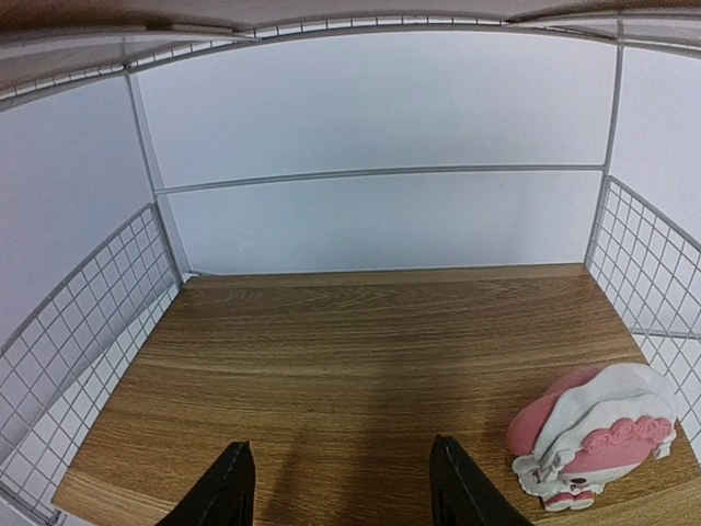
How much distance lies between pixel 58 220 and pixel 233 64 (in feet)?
0.413

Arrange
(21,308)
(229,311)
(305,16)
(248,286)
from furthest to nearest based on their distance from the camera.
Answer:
(248,286)
(229,311)
(305,16)
(21,308)

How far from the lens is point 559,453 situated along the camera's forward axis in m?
0.080

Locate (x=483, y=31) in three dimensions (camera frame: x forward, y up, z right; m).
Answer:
(0.163, 0.123, 0.074)

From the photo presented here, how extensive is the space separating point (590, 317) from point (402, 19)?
0.194 meters

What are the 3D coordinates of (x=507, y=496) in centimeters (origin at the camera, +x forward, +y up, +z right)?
(11.2, -8.6, 6.1)

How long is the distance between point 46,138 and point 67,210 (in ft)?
0.125

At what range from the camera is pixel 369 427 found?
14.9 cm

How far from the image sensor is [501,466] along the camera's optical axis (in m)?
0.123

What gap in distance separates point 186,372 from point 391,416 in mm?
111

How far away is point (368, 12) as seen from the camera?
15.3cm

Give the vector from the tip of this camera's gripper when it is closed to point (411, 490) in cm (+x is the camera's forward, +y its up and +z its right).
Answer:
(2.8, -3.2, 2.6)

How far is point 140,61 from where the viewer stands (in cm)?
18.3

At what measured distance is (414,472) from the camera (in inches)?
5.05

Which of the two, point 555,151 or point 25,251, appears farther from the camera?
point 555,151

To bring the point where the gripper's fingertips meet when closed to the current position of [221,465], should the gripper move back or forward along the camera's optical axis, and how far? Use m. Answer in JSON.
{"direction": "back", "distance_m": 0.018}

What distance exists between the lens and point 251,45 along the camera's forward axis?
0.589ft

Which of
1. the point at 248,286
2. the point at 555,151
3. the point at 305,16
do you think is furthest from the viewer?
the point at 248,286

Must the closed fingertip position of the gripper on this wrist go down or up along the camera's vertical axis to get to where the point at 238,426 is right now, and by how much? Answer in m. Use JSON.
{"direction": "down", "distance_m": 0.021}

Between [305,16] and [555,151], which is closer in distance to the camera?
[305,16]

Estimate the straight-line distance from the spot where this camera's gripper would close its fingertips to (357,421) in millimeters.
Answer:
62

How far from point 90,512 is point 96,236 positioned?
0.463 feet

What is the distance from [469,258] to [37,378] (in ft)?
0.833

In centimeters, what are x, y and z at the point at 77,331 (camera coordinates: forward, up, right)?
(15.5, -3.4, -13.3)

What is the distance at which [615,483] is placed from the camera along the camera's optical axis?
10.2cm

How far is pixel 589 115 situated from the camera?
179 millimetres
